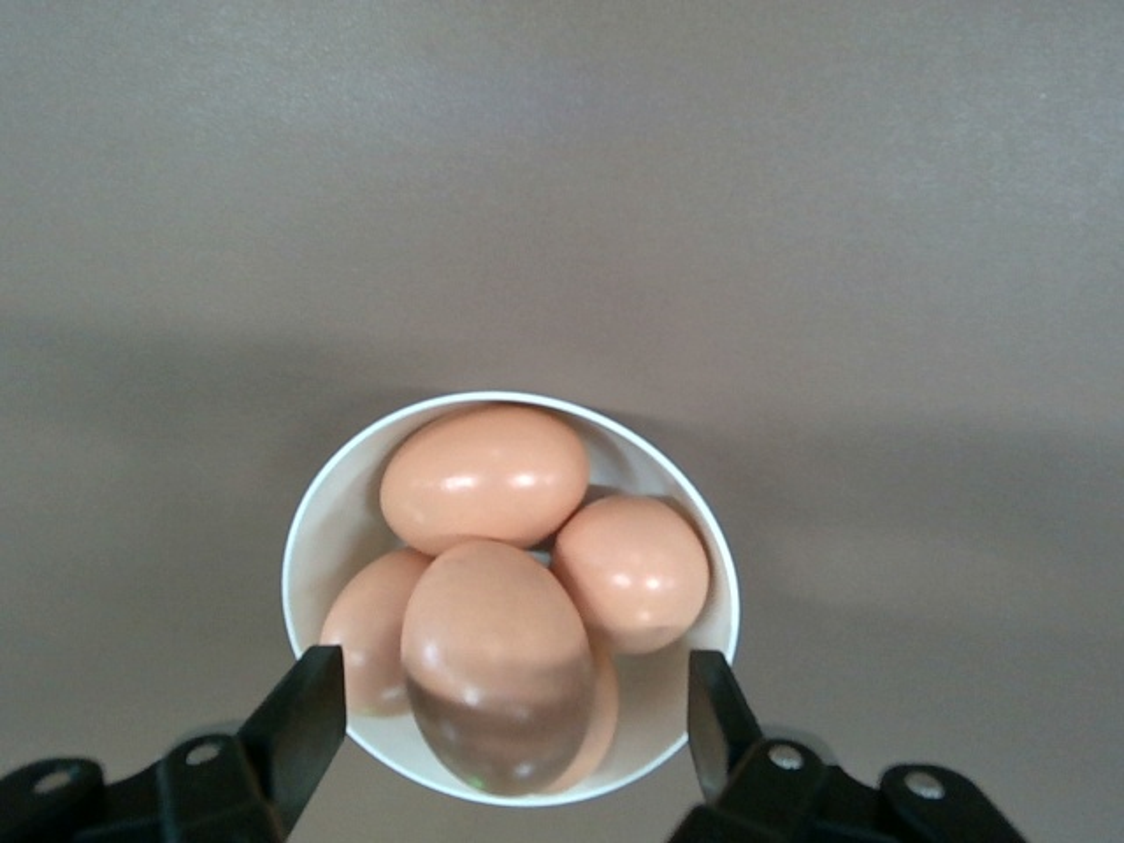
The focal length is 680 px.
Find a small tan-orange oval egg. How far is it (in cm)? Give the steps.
Pixel: (497, 473)
Endpoints: (382, 485), (589, 469)
Size in the image = sqrt((589 - 382)^2 + (485 - 469)^2) = 208 px
Actual size ≈ 5.5 cm
Distance from the camera = focal length * actual size / size in the image = 680 * 5.5 / 208 = 18.0 cm
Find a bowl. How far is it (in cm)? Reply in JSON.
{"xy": [338, 534], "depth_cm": 19.2}
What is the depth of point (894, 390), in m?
0.20
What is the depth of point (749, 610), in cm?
21.7
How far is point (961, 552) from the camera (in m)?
0.21
